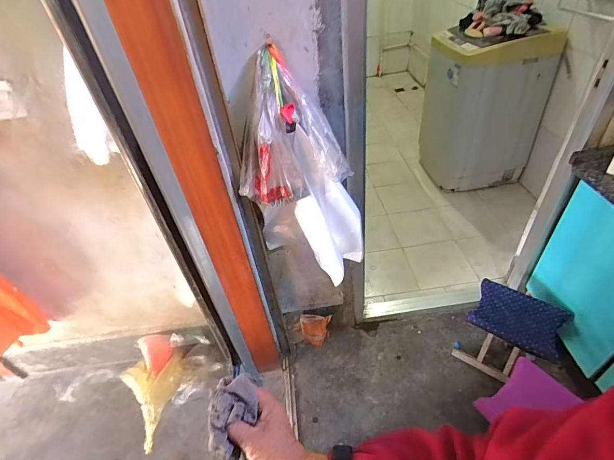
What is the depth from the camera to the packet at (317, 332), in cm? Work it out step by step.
Edges: (299, 318), (331, 318)
True span across the view ≈ 13.3 cm
Span in the image = 331 - 299 = 32 px
Focal length ≈ 350 px
Depth = focal length * true span / span in the image = 350 * 13.3 / 32 = 145.5 cm
